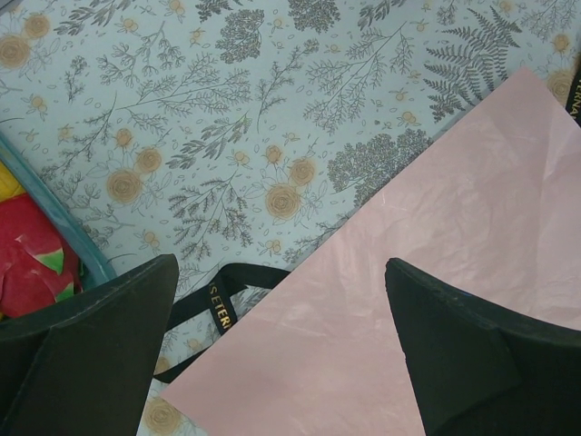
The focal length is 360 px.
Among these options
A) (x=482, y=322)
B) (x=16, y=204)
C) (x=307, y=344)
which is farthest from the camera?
(x=307, y=344)

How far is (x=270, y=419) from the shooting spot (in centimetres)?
40.3

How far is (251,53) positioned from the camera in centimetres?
41.3

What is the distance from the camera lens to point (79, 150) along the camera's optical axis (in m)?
0.404

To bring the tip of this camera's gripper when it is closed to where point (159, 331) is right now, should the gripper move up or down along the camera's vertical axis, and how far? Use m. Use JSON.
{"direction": "down", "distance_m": 0.023}

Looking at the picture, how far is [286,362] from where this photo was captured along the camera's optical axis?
15.76 inches

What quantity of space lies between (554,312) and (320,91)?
15.01 inches

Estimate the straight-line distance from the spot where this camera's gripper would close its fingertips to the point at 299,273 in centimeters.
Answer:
25.0

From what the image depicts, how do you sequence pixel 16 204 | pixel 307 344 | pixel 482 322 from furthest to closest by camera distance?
pixel 307 344, pixel 16 204, pixel 482 322

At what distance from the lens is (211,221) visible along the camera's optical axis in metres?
0.408

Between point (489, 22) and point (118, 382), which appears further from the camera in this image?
point (489, 22)

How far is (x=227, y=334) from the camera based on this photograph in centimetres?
38.8

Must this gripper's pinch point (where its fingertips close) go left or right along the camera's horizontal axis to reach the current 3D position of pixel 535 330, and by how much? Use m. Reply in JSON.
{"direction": "right", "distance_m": 0.054}

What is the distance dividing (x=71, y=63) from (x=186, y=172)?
184 mm

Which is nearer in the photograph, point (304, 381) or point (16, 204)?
point (16, 204)

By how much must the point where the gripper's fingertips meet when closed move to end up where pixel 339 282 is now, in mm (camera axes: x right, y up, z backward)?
(64, -51, -253)

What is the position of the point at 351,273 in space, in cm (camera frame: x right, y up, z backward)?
(7.8, -5.9, -40.4)

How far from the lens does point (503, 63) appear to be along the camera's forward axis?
1.390 feet

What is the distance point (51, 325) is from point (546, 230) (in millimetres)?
498

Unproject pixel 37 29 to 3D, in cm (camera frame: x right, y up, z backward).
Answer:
(-28.3, 22.1, -40.6)

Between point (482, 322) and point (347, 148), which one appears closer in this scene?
point (482, 322)

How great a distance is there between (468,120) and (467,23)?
0.122 meters

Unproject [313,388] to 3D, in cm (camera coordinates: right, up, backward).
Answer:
(3.5, -19.0, -40.5)

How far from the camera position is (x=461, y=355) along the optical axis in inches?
3.40

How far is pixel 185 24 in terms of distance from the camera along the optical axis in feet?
1.350

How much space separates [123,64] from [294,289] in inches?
12.73

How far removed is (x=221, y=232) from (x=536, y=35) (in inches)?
17.55
